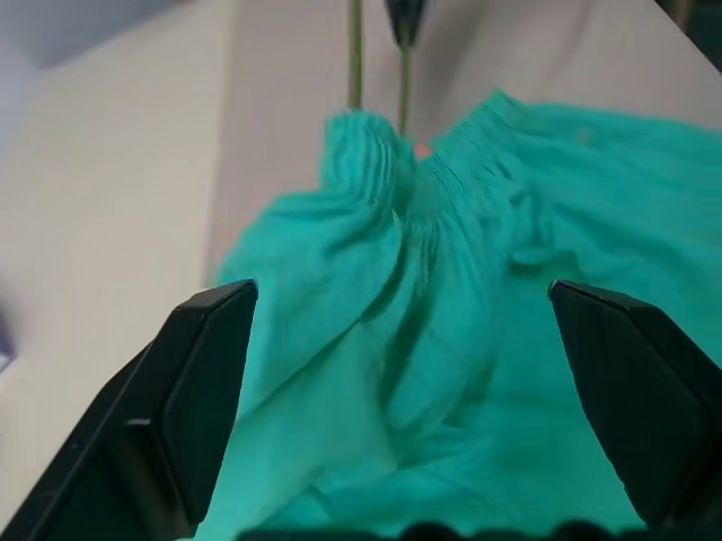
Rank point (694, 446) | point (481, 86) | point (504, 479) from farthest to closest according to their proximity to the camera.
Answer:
point (481, 86)
point (504, 479)
point (694, 446)

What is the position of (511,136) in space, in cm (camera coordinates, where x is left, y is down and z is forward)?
(-9.4, -8.4, 27.0)

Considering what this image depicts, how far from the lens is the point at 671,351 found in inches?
2.71

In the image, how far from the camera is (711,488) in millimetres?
61

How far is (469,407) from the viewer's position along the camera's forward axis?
0.194 m

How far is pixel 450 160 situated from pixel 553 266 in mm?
92

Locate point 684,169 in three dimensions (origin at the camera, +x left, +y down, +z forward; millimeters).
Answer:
(-171, -55, 229)

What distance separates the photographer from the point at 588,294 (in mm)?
91

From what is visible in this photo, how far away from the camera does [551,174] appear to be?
0.256m

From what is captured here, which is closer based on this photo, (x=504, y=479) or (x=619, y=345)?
(x=619, y=345)

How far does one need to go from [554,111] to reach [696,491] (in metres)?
0.255

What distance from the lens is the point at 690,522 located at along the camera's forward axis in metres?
0.064

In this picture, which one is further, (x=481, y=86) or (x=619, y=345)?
(x=481, y=86)

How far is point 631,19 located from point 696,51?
0.053 metres

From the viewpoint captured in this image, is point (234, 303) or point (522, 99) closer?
point (234, 303)

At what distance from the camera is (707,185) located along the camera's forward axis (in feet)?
0.725

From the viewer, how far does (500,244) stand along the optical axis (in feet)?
0.766

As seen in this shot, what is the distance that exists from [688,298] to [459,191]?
0.412 feet

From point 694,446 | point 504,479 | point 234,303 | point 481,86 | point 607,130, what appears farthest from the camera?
point 481,86

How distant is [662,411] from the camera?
68 mm

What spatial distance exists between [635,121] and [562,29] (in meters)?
0.116

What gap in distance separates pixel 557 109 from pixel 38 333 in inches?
17.56

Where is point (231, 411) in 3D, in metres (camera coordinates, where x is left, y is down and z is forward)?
(0.024, 0.027, 0.085)
